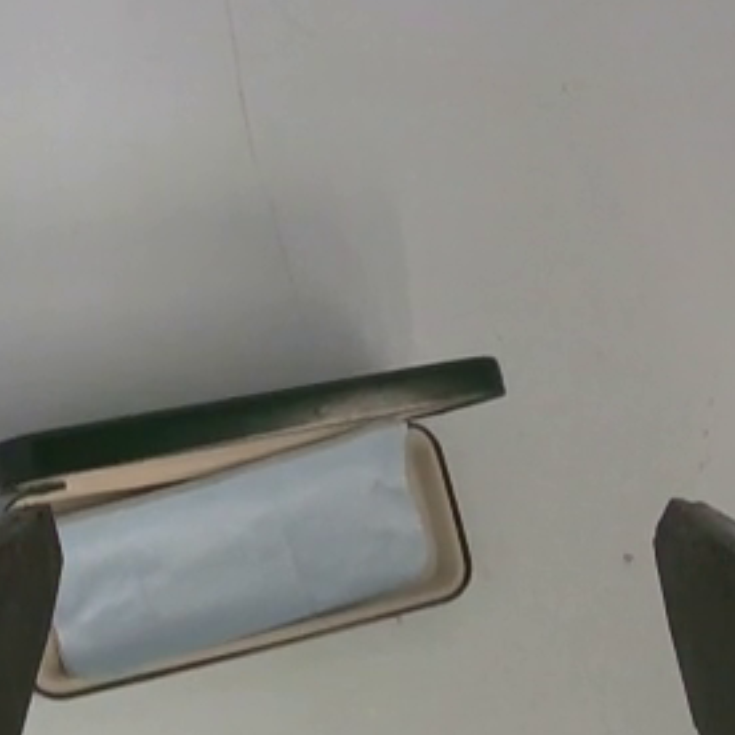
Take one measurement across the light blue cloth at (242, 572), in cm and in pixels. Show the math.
True size ≈ 5.7 cm
Opposite edges: (216, 478), (259, 632)
Apparent size = sqrt((259 - 216)^2 + (632 - 478)^2) = 160 px
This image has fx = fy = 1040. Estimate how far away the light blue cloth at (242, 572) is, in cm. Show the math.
Depth = focal length * true size / apparent size = 1040 * 5.7 / 160 = 37.0 cm
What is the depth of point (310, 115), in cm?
43.5
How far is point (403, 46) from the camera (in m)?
0.46
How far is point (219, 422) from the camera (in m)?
0.30
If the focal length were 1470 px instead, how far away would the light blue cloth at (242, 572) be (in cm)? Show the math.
Depth = focal length * true size / apparent size = 1470 * 5.7 / 160 = 52.4 cm
